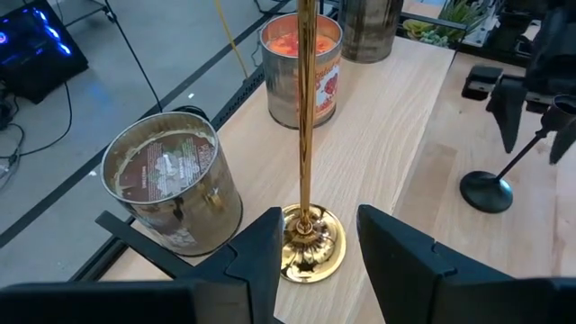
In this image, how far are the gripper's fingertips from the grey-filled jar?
12.4 cm.
